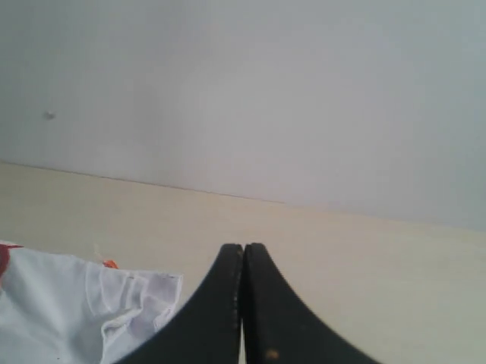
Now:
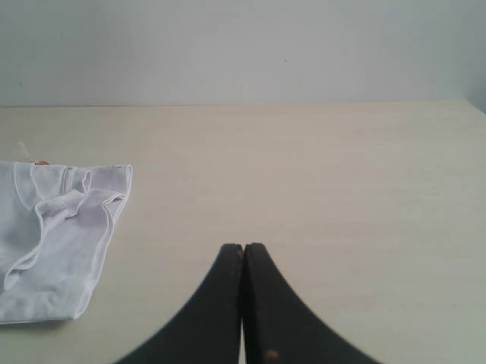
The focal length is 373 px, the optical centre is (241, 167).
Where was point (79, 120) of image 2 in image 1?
[141, 201]
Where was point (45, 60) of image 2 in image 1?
[122, 142]
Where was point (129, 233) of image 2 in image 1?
hidden
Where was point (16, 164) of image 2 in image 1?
[89, 265]
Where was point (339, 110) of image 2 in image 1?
[380, 227]
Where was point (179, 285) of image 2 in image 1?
out of view
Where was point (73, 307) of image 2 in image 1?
out of view
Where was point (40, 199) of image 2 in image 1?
[104, 306]
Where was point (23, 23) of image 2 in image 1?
[109, 112]
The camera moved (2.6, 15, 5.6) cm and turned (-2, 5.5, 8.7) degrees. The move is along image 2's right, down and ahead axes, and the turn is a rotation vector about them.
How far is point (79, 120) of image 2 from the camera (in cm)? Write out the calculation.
Match in image 1: (141, 201)
Lens distortion: small
Corrected for the turn = (141, 201) rotated by (2, -5.5, -8.7) degrees = (108, 207)
Disparity in y = 207 - 120 = 87 px
Pixels from centre = 207 - 167 = 40 px
Depth = (focal length * move down - pixels from centre * move ahead) / disparity = (373 * 15 - 40 * 5.6) / 87 = (5595 - 224) / 87 = 5371 / 87 = 61.7 cm
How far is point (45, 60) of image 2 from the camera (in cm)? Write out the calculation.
Match in image 1: (122, 142)
Lens distortion: small
Corrected for the turn = (122, 142) rotated by (2, -5.5, -8.7) degrees = (77, 150)
Disparity in y = 150 - 60 = 90 px
Pixels from centre = 150 - 167 = -17 px
Depth = (focal length * move down - pixels from centre * move ahead) / disparity = (373 * 15 - (-17) * 5.6) / 90 = (5595 - (-95.2)) / 90 = 5690.2 / 90 = 63.2 cm
